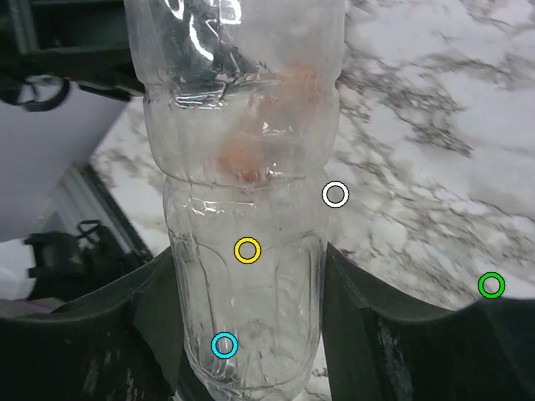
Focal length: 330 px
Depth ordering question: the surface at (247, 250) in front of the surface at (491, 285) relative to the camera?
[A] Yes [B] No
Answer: A
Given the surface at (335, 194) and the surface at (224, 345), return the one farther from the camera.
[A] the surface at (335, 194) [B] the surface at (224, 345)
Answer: A
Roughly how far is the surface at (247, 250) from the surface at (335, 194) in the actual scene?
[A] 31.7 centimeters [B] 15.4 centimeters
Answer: A
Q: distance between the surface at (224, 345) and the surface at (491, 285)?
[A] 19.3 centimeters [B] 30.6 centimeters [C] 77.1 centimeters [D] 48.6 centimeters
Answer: B
